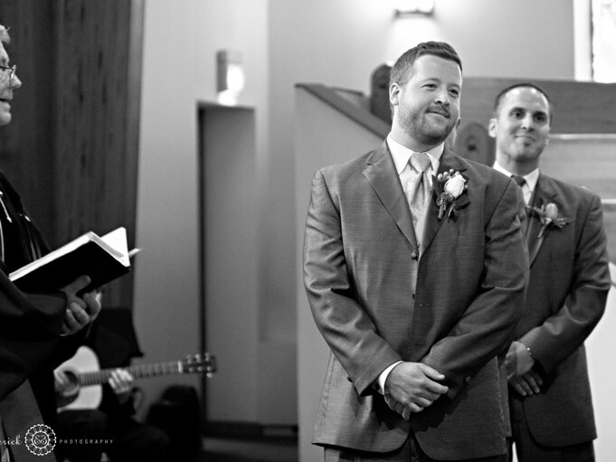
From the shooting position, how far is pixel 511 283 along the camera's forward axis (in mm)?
2776

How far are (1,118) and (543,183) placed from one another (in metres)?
1.76

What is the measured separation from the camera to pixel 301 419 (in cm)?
548

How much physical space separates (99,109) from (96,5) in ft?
1.72

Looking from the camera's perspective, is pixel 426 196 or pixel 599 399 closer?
pixel 426 196

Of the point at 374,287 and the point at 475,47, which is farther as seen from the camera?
the point at 475,47

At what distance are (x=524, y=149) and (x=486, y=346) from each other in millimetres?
1099

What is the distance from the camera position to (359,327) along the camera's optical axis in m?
2.69

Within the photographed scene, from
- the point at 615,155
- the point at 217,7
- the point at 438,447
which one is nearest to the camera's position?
the point at 438,447

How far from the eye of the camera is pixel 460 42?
354 inches

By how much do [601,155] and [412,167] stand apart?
12.8 feet

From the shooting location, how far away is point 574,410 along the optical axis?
335 centimetres

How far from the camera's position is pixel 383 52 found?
896 centimetres

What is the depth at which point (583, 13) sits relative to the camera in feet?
30.2

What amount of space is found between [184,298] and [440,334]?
4.95m

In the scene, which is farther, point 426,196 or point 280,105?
point 280,105

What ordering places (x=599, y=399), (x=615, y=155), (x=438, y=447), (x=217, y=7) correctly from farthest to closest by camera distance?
1. (x=217, y=7)
2. (x=615, y=155)
3. (x=599, y=399)
4. (x=438, y=447)

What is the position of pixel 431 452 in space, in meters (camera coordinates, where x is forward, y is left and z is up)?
(2.63, -0.30, -0.54)

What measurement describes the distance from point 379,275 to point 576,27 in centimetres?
700

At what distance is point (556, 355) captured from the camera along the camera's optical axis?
131 inches

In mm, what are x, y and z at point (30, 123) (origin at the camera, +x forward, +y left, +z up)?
(4976, 1280, 496)

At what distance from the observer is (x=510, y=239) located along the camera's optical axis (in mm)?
2821

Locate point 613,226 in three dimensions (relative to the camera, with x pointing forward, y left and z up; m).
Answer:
(5.67, -1.61, 0.02)
